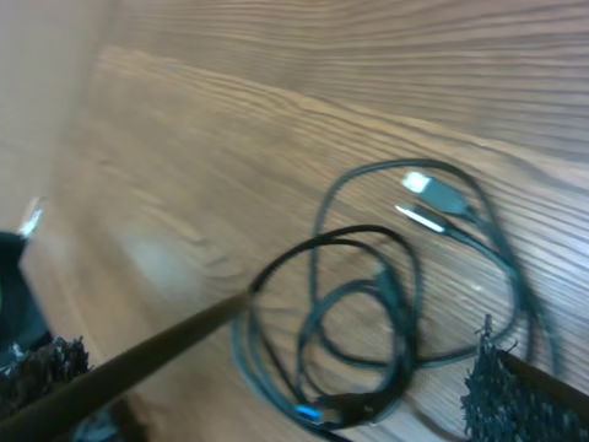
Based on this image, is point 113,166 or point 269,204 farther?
point 113,166

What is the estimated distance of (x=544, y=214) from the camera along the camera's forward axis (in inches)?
8.70

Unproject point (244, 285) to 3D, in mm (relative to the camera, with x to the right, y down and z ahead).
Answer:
(-44, 57, 352)

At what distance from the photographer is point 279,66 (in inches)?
14.92

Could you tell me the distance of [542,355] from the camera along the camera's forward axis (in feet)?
0.69

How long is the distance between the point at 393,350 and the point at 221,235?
0.643ft

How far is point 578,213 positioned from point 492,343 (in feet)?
0.27

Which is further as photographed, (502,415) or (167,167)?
(167,167)

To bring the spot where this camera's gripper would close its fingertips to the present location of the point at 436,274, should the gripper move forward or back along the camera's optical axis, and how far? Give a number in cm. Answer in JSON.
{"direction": "forward", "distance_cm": 15.6}

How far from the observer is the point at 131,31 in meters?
0.61

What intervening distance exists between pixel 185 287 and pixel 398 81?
27.5 centimetres

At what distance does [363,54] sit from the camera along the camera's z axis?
0.32 metres

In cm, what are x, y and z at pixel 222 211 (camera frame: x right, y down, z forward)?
(-7.1, -0.9, 38.9)

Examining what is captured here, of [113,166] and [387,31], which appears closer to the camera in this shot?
[387,31]

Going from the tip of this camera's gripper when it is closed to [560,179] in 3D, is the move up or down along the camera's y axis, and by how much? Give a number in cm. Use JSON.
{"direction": "up", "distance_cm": 5.7}

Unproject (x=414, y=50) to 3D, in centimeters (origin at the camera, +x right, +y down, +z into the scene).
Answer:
(8.7, -12.4, 29.1)

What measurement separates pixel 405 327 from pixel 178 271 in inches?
9.88

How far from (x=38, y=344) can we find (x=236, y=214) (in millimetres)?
853

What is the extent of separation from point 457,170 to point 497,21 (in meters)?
0.10

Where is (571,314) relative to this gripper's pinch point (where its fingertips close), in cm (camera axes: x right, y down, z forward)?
(14.4, 1.3, 11.1)

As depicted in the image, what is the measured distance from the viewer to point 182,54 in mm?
498

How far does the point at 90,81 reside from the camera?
68.2cm

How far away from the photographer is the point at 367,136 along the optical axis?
0.30 metres

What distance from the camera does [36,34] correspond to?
2.028 feet

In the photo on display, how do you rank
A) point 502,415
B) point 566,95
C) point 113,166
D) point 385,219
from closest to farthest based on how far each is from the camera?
point 502,415 → point 566,95 → point 385,219 → point 113,166

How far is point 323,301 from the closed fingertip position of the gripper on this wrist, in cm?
20.5

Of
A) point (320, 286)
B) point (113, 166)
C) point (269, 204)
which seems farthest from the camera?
point (113, 166)
